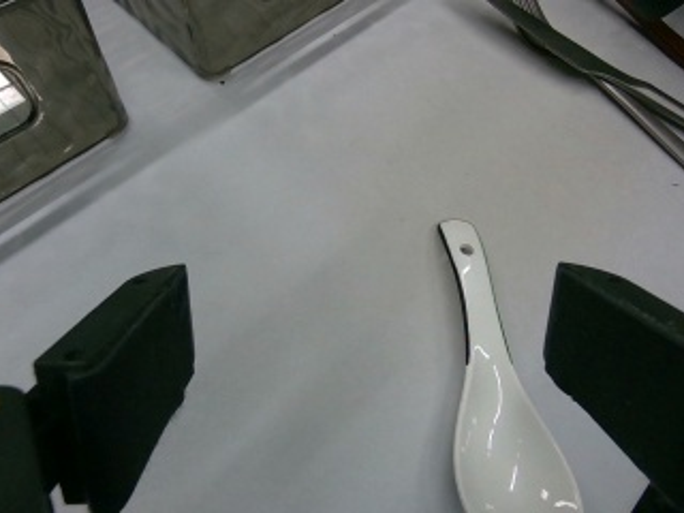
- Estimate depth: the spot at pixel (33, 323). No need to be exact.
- Around 177 millimetres.
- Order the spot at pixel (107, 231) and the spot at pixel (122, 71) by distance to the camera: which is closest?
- Should be the spot at pixel (107, 231).
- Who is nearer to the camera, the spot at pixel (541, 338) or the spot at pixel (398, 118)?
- The spot at pixel (541, 338) is closest.
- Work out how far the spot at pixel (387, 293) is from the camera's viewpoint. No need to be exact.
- Approximately 199 millimetres.
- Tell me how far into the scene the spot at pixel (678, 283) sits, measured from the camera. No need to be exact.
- The spot at pixel (678, 283) sits about 218 millimetres away.
